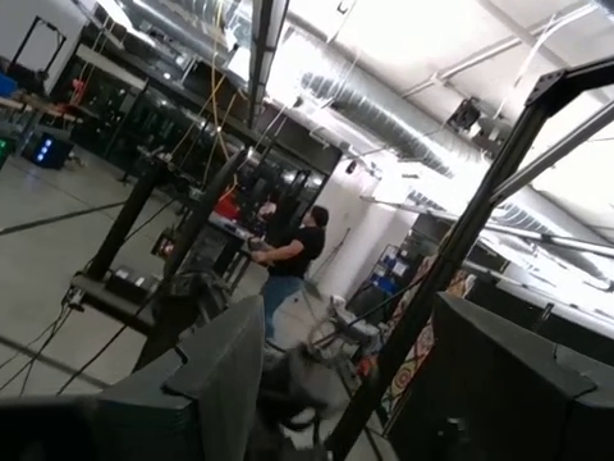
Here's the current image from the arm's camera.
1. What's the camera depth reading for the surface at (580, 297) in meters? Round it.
4.8 meters.
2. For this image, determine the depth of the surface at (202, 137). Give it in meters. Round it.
5.7 meters.
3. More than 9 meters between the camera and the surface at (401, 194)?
Nope.
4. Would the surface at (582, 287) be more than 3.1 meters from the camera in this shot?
Yep.
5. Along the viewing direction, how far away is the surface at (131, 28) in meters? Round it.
5.5 meters.
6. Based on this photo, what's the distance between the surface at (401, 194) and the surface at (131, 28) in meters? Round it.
4.3 meters.
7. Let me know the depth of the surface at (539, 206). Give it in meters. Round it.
4.7 meters.
